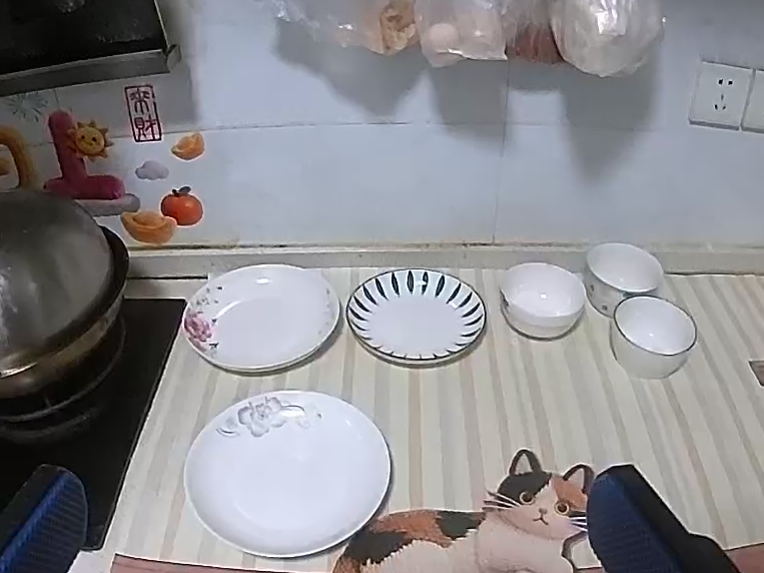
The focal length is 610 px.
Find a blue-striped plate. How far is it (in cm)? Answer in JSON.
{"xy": [416, 314], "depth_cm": 81.1}
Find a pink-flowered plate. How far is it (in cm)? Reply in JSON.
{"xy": [261, 317], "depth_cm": 82.2}
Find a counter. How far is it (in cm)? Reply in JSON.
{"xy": [530, 412], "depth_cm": 66.7}
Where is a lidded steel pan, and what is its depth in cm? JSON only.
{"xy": [9, 293], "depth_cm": 56.2}
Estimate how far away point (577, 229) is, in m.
0.832
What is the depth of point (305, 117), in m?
0.754
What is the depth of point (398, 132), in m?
0.761
